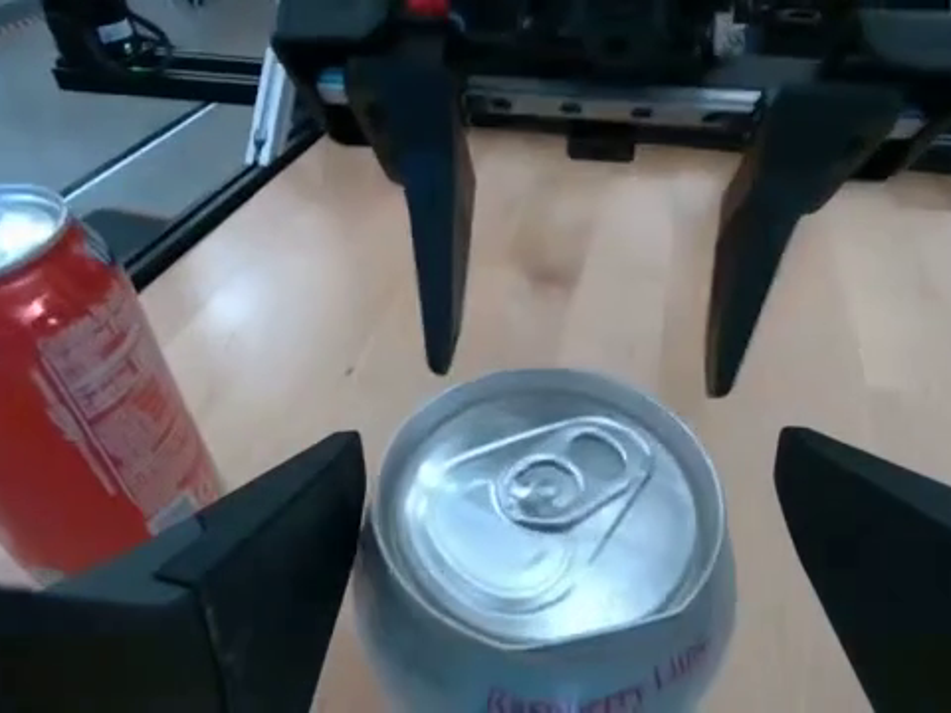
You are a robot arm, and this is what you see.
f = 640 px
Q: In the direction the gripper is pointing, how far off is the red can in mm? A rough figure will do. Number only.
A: 45
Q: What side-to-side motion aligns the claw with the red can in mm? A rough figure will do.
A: left by 127
